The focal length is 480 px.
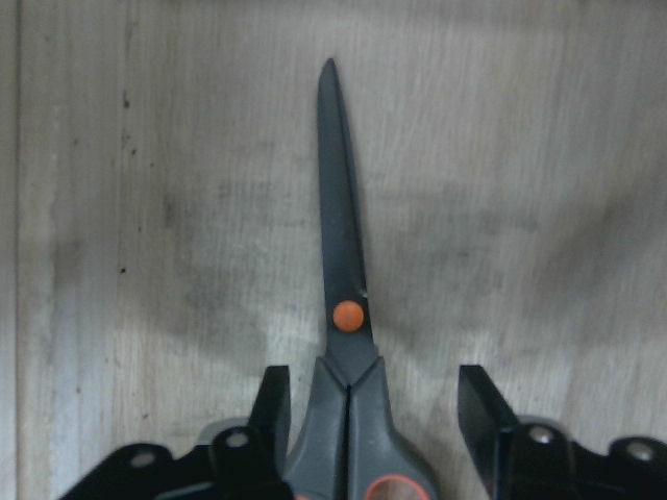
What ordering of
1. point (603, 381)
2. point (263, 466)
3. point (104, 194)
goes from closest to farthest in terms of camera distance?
1. point (263, 466)
2. point (104, 194)
3. point (603, 381)

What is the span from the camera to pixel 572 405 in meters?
0.167

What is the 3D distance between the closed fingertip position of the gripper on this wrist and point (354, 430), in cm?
1.2

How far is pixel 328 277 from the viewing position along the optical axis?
150 millimetres

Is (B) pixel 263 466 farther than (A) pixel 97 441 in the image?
No

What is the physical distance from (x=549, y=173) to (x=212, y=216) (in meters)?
0.108

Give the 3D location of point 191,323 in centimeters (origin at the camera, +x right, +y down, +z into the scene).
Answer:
(-4.8, 2.4, 15.8)

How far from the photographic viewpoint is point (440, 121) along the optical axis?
0.491 feet

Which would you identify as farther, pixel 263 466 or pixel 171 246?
pixel 171 246

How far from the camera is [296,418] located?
16.5cm

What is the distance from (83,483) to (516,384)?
131mm

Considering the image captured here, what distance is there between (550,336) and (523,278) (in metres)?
0.023

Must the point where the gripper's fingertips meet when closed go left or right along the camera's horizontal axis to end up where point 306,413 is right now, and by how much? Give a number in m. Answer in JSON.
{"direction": "left", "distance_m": 0.022}

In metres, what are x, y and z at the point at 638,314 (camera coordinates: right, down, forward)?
(0.102, 0.022, 0.163)

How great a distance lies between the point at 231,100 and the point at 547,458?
0.127 meters

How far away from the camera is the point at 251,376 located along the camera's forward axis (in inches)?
6.37

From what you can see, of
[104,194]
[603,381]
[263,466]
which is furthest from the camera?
[603,381]

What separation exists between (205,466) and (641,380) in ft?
0.483

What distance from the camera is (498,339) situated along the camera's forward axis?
0.531 feet

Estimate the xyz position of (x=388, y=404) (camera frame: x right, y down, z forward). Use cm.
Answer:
(1.6, 5.0, 15.3)

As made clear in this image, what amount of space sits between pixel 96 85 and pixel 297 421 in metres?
0.121

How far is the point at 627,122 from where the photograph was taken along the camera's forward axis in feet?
0.502

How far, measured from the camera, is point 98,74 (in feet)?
0.429

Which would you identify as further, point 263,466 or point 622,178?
point 622,178

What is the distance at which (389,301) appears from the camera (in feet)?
0.521

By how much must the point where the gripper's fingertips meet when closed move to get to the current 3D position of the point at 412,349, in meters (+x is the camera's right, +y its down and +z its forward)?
(0.013, -0.025, 0.001)
